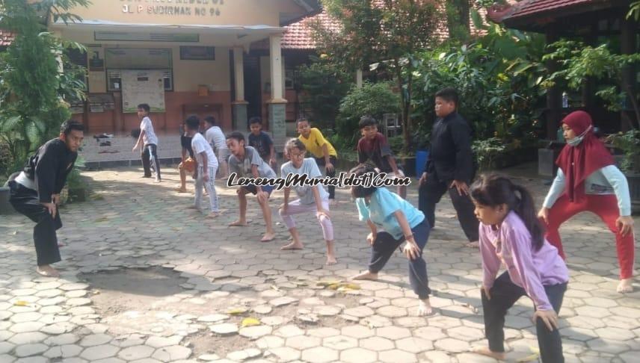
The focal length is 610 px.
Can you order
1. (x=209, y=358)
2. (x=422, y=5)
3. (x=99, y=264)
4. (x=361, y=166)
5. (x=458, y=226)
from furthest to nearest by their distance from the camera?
(x=422, y=5), (x=458, y=226), (x=99, y=264), (x=361, y=166), (x=209, y=358)

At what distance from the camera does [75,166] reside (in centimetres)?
1001

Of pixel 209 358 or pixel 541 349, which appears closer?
pixel 541 349

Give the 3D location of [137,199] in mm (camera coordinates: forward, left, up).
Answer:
(10258, 3050, -293)

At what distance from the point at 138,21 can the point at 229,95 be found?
4549 mm

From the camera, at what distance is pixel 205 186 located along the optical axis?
879cm

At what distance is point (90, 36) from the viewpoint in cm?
1598

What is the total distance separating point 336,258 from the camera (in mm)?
6223

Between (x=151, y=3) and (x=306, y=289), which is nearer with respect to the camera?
(x=306, y=289)

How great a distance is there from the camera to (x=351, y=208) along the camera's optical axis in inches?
364

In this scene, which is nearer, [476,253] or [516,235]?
[516,235]

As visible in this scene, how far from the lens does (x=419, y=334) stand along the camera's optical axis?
418 centimetres

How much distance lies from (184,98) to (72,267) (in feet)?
42.1

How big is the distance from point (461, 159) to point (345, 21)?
251 inches

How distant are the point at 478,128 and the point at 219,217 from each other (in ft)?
20.9

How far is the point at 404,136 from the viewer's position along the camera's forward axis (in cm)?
1295

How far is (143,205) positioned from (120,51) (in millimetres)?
9173

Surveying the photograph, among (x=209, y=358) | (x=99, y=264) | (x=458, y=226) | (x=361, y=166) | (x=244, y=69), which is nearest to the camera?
(x=209, y=358)

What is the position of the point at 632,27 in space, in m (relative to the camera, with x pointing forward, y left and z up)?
(9.89, -5.03, 2.48)

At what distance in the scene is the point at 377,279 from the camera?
5434mm

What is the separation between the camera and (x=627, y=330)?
13.7 feet

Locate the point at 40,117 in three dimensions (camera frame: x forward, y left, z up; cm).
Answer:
(955, 434, 99)

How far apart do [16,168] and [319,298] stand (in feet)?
22.2
